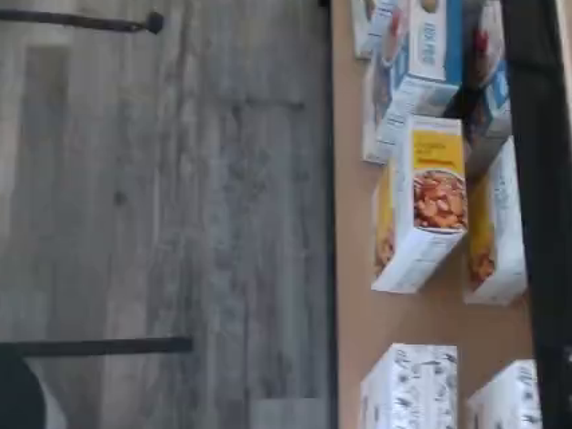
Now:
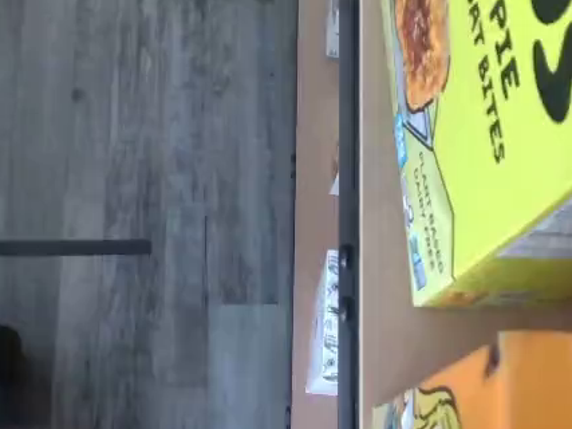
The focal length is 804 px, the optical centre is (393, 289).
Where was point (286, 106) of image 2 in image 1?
[319, 207]
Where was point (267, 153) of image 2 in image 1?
[302, 252]
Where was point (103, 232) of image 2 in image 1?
[146, 330]
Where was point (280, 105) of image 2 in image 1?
[314, 206]
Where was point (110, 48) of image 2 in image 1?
[150, 154]
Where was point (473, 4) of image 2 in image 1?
out of view
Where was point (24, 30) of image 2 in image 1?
[67, 136]
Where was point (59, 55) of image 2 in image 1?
[101, 160]
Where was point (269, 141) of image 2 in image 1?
[304, 240]
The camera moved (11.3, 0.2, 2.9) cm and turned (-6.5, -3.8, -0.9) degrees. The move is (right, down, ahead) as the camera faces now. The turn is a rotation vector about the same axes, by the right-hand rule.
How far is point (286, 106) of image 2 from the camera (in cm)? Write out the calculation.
Match in image 1: (319, 207)
Lens distortion: small
With the camera's turn undone = (319, 207) rotated by (6.5, 3.8, 0.9) degrees = (374, 113)
Shift in x = 374 − 286 = 88 px
Pixels from centre = 374 − 393 = -19 px
Depth = (focal length × move right − pixels from centre × move ahead) ÷ shift = (804 × 11.3 − (-19) × 2.9) ÷ 88 = (9085.2 − (-55.1)) ÷ 88 = 9140.3 ÷ 88 = 103.9 cm
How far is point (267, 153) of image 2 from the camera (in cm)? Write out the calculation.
Match in image 1: (302, 252)
Lens distortion: small
With the camera's turn undone = (302, 252) rotated by (6.5, 3.8, 0.9) degrees = (356, 159)
Shift in x = 356 − 267 = 89 px
Pixels from centre = 356 − 393 = -37 px
Depth = (focal length × move right − pixels from centre × move ahead) ÷ shift = (804 × 11.3 − (-37) × 2.9) ÷ 89 = (9085.2 − (-107.3)) ÷ 89 = 9192.5 ÷ 89 = 103.3 cm
